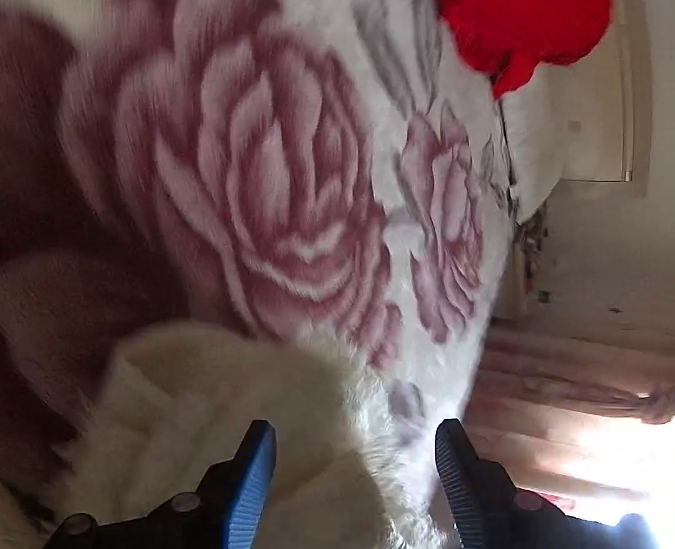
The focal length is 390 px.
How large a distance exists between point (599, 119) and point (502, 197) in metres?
0.597

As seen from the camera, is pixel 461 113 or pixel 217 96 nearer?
pixel 217 96

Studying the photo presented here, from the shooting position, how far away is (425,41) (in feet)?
1.754

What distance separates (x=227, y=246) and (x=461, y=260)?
0.544 metres

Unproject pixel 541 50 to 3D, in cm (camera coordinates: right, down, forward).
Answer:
(49.8, -58.6, 75.0)

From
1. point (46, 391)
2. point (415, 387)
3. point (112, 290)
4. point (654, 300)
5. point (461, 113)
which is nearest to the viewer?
point (46, 391)

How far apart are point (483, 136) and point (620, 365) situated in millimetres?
1202

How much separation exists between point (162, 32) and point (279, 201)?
0.519ft

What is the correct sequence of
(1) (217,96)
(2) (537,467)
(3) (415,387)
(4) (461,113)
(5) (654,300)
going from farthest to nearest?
(5) (654,300) → (2) (537,467) → (4) (461,113) → (3) (415,387) → (1) (217,96)

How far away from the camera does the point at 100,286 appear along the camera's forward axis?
0.569 ft

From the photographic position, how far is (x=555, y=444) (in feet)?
3.935

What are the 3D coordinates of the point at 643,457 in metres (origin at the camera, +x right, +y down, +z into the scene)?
(1.114, 0.620, 0.940)

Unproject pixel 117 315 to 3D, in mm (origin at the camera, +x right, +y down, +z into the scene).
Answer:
(-119, 19, 182)

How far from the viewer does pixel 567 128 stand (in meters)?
1.164

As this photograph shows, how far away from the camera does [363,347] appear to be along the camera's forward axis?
41.5 cm

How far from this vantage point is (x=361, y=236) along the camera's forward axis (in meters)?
0.402

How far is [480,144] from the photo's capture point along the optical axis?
789mm

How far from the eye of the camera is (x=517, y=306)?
5.300 ft

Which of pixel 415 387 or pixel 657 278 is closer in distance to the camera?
pixel 415 387

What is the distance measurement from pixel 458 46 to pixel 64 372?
0.814m

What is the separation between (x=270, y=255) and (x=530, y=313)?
5.656 ft

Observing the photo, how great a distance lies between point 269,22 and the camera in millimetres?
265

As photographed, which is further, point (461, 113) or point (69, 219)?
point (461, 113)
